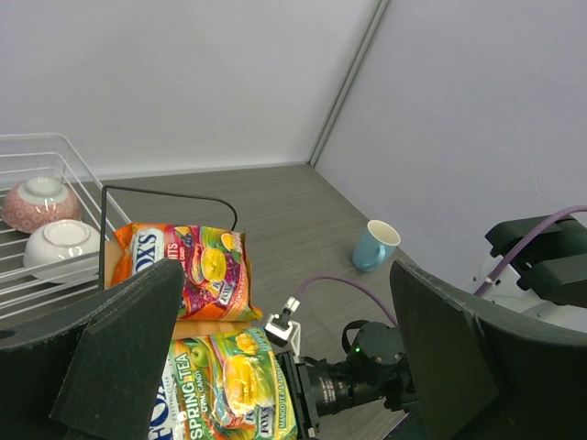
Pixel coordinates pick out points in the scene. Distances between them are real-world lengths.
Tell me the distance between the spot at pixel (x=397, y=124) and the spot at pixel (x=226, y=313).
Answer: 0.763 m.
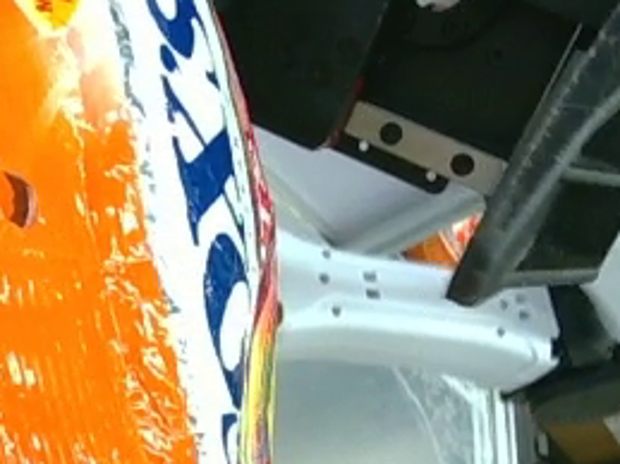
Tell me the distance between the spot at pixel (x=84, y=135) and the spot at pixel (x=436, y=137).
Answer: 0.169 m.
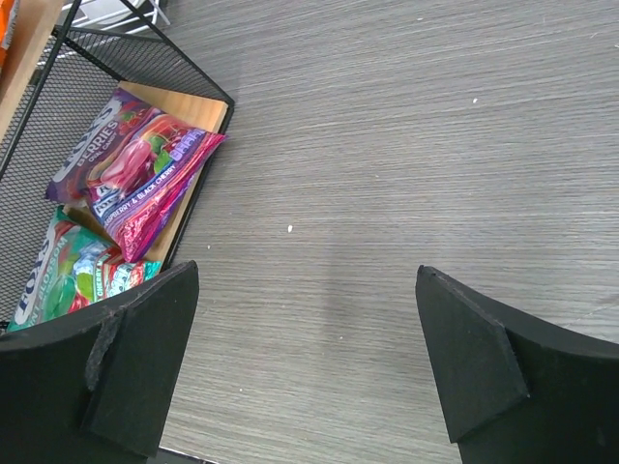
Tell me the distance between the spot at pixel (x=367, y=63) and the spot at pixel (x=222, y=220).
Answer: 0.184 m.
